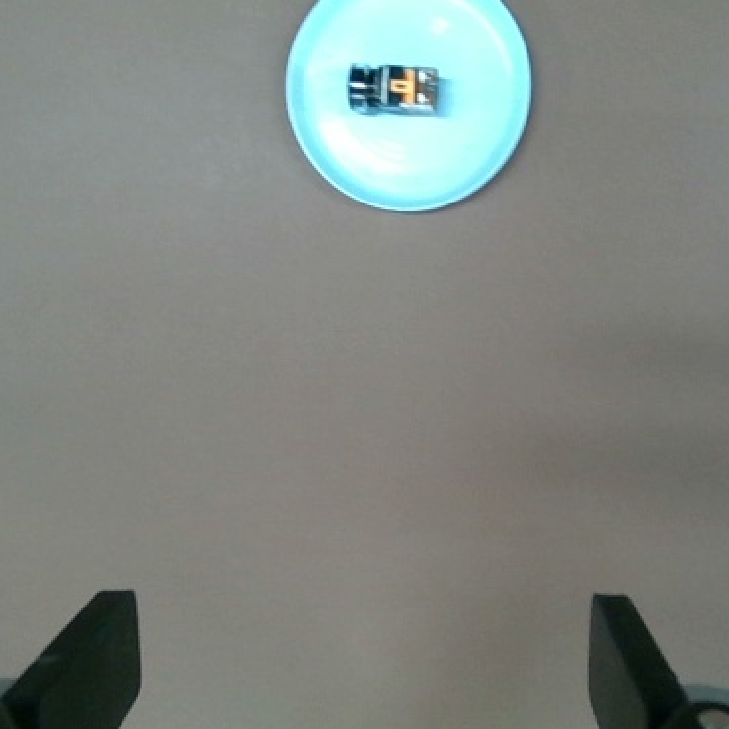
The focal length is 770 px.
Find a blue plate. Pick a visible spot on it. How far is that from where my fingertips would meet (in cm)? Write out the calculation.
Where the fingertips would meet: pixel (365, 635), depth ~ 16.4 cm
Blue plate: pixel (417, 12), depth ~ 58.3 cm
Forward = object depth - fingertip depth = 58.3 - 16.4 = 41.9 cm
Right of the fingertips ~ 1.4 cm
Down from the fingertips ~ -31.7 cm
Total distance = sqrt(forward**2 + right**2 + down**2) = sqrt(41.9**2 + 1.4**2 + (-31.7)**2) = 52.6 cm
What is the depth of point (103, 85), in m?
0.619
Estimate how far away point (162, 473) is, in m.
0.668
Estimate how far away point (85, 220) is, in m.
0.638
